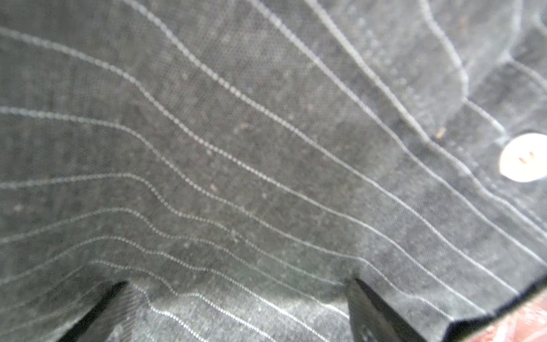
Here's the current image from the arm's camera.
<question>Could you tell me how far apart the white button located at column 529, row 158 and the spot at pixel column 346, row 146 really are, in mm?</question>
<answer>59</answer>
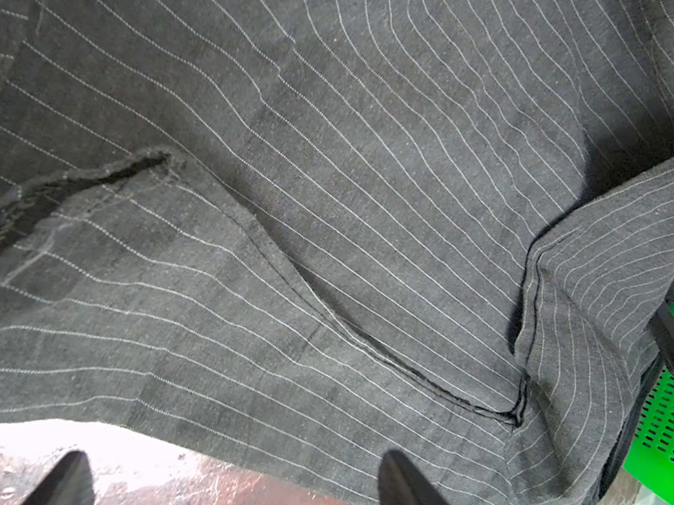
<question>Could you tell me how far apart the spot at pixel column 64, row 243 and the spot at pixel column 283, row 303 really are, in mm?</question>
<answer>104</answer>
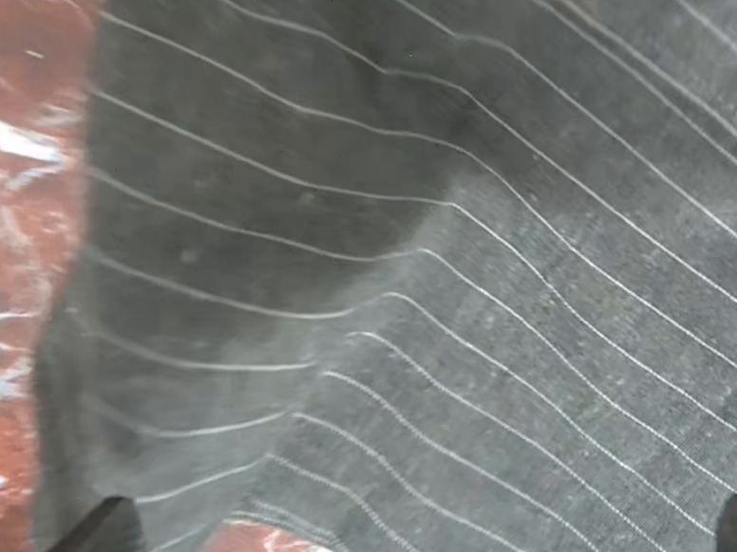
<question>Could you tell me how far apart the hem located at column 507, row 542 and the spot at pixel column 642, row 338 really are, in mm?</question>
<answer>67</answer>
